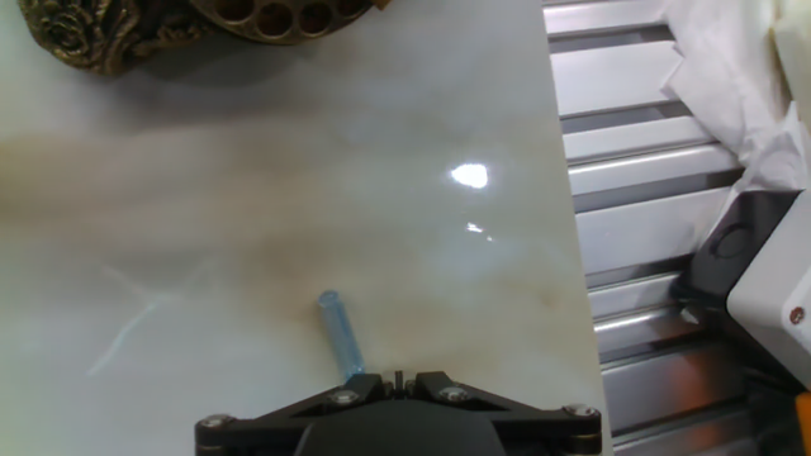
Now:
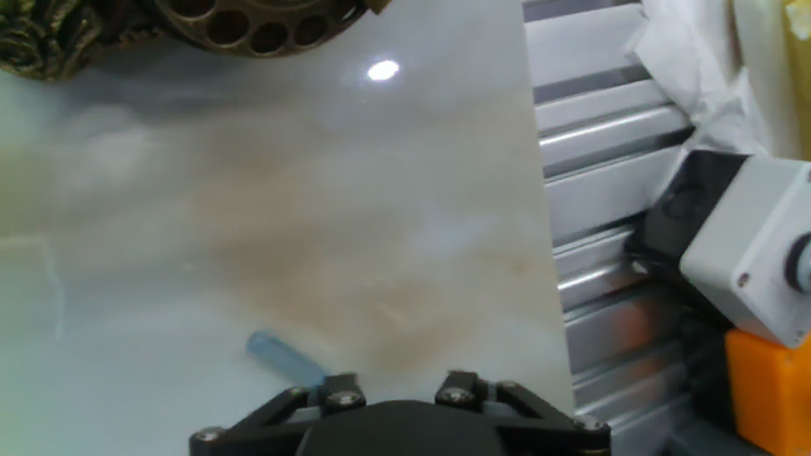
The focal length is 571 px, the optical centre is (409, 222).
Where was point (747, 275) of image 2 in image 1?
[801, 310]
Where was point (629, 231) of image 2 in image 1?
[675, 274]
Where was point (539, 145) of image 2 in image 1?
[567, 173]
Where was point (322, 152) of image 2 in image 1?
[342, 162]
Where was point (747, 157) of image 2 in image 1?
[800, 192]
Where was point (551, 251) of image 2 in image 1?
[585, 287]
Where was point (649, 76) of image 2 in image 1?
[688, 112]
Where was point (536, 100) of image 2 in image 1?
[564, 128]
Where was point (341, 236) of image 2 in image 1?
[356, 247]
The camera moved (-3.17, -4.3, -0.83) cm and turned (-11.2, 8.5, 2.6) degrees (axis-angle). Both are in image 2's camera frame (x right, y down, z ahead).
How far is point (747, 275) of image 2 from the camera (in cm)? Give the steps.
Match in image 1: (801, 310)
Lens distortion: small
Corrected for the turn = (801, 310) rotated by (11.2, -8.5, -2.6) degrees = (686, 181)
Parallax in y = 181 − 275 = -94 px
Pixels from centre = 181 − 222 = -41 px
Depth = (focal length × move down − pixels from centre × move ahead) / parallax = (571 × (-4.3) − (-41) × (-0.83)) / (-94) = (-2455.3 − 34.03) / (-94) = -2489.33 / (-94) = 26.5 cm
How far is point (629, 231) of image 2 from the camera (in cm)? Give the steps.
Match in image 1: (675, 274)
Lens distortion: small
Corrected for the turn = (675, 274) rotated by (11.2, -8.5, -2.6) degrees = (578, 152)
Parallax in y = 152 − 231 = -79 px
Pixels from centre = 152 − 222 = -70 px
Depth = (focal length × move down − pixels from centre × move ahead) / parallax = (571 × (-4.3) − (-70) × (-0.83)) / (-79) = (-2455.3 − 58.1) / (-79) = -2513.4 / (-79) = 31.8 cm
